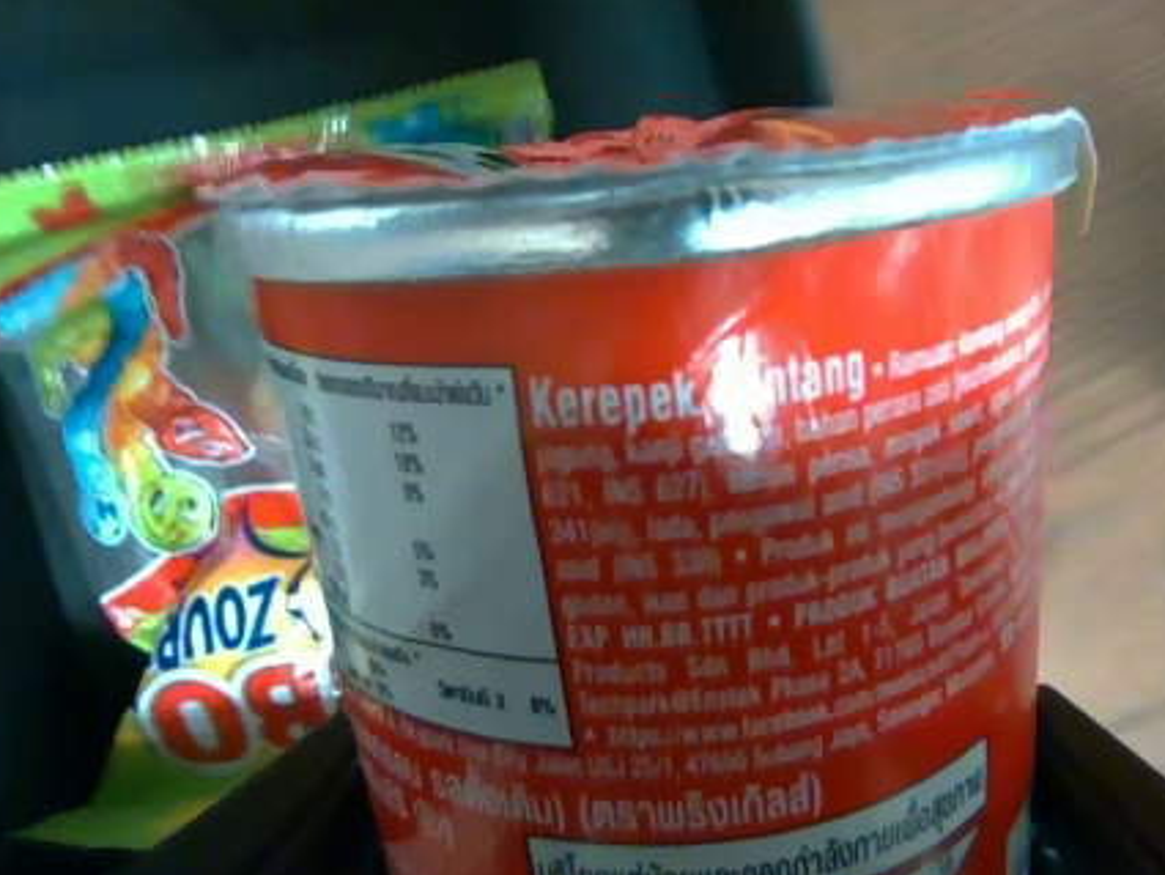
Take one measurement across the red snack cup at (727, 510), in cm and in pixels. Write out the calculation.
Actual size ≈ 5.5 cm
Edge pixels: (305, 510), (1040, 510)
Apparent size = 1040 - 305 = 735 px
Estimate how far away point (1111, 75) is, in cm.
25.8
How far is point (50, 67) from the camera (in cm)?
19.8
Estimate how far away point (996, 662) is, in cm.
6.7
